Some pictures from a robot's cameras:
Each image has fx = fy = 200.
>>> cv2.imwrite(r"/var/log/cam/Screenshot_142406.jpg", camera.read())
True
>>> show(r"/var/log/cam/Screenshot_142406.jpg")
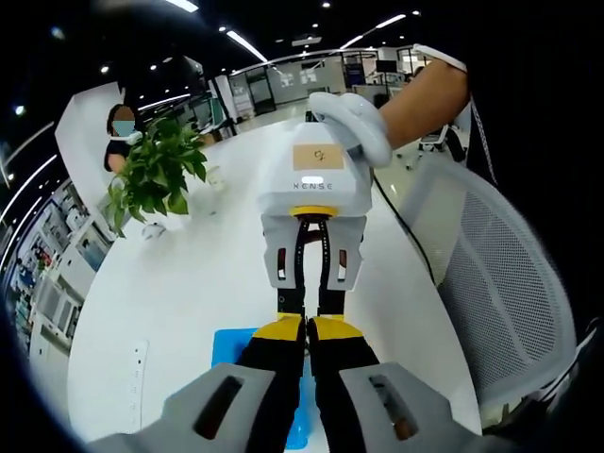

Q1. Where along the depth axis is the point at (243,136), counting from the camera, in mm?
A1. 1368

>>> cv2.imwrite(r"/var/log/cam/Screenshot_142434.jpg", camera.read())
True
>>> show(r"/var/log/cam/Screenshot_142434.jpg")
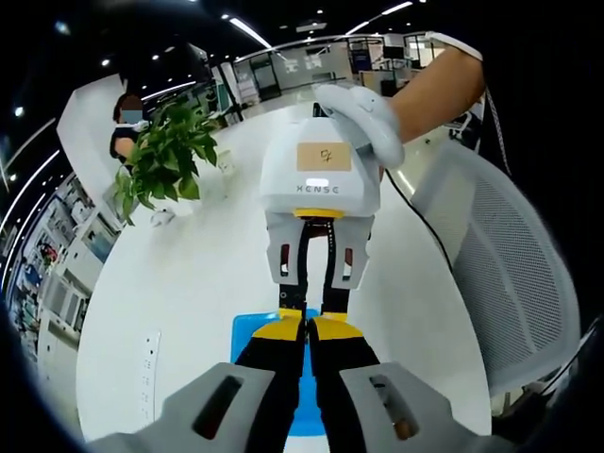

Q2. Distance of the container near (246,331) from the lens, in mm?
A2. 252

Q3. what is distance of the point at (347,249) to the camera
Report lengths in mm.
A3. 155

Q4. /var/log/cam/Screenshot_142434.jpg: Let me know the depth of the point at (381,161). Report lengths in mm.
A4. 102

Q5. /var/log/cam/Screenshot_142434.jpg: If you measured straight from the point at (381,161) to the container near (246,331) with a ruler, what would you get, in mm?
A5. 273

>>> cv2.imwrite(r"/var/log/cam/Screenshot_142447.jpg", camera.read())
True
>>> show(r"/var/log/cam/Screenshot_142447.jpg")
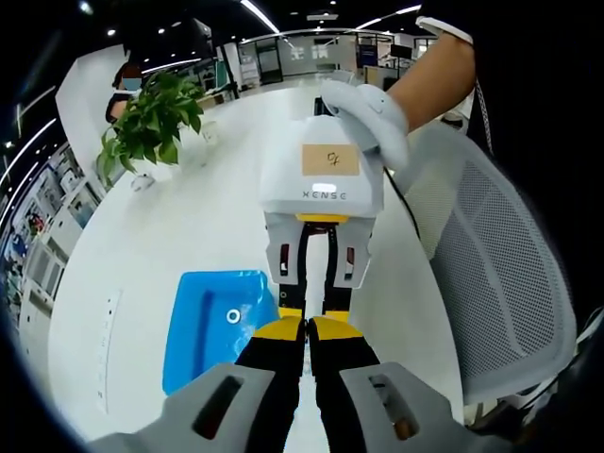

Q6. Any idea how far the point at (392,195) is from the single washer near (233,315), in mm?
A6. 335

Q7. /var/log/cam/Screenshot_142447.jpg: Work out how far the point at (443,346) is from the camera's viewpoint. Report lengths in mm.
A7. 169

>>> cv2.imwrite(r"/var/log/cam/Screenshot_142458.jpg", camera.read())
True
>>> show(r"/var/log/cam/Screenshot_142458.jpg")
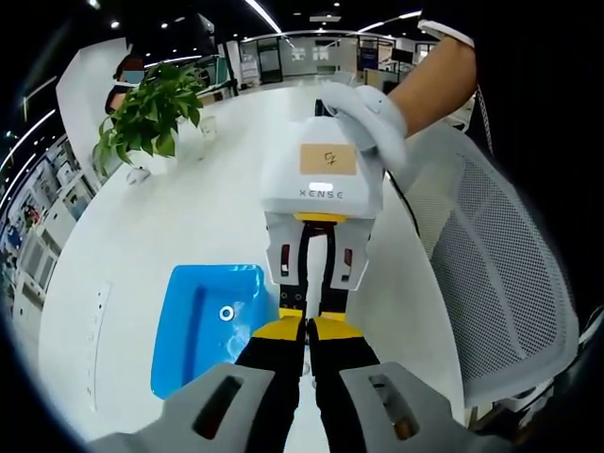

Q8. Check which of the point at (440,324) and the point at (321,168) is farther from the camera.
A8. point at (440,324)

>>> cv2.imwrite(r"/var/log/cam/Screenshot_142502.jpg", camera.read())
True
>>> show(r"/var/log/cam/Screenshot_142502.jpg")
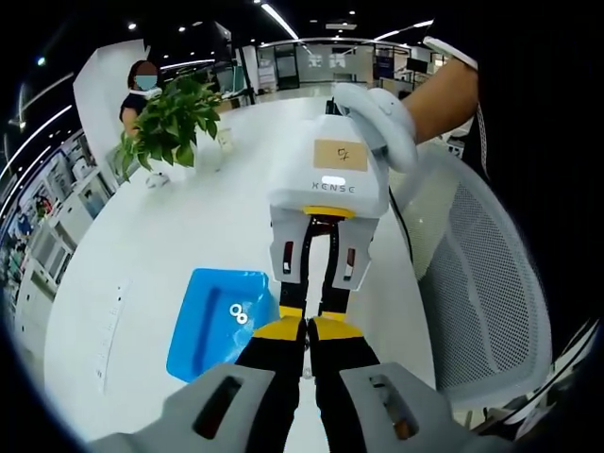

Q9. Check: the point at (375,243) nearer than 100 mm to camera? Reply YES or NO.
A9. NO

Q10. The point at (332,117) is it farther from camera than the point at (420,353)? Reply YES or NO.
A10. NO

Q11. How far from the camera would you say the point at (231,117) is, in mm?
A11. 1174

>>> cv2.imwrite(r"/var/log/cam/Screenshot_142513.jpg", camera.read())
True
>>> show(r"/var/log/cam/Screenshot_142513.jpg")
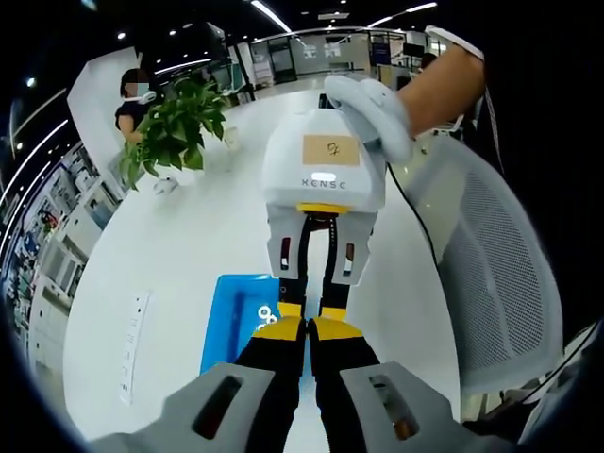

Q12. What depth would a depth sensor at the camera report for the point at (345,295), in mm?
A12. 156

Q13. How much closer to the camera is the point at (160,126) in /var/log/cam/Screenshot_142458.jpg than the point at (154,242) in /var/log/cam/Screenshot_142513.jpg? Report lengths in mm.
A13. 69

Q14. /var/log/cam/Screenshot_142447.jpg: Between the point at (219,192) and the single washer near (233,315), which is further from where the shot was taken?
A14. point at (219,192)

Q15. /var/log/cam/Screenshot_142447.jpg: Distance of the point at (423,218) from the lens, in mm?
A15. 330

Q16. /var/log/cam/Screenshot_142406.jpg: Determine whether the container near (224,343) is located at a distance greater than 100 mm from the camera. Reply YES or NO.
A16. YES

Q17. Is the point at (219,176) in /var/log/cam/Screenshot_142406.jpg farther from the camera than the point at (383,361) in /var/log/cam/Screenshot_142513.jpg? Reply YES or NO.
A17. YES

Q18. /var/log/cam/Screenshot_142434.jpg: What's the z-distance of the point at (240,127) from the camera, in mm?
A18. 1267

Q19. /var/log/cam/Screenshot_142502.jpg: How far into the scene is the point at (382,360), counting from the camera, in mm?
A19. 200

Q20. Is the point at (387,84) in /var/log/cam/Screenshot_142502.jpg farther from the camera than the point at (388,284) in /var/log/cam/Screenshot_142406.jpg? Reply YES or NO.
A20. YES

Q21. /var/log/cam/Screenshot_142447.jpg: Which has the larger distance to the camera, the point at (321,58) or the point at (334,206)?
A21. point at (321,58)

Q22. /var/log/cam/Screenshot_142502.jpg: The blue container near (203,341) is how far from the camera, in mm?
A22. 229

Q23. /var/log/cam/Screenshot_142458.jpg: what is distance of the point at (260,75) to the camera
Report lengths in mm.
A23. 4458

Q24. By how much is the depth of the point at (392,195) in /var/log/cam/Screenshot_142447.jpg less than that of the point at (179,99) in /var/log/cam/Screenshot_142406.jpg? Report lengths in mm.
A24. 3571

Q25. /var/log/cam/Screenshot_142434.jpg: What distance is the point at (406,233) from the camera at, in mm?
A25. 343

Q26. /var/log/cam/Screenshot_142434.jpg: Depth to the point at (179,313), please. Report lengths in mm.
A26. 323

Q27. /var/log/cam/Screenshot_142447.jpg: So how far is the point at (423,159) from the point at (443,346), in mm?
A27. 314

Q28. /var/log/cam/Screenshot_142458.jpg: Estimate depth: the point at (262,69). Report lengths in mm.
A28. 4290

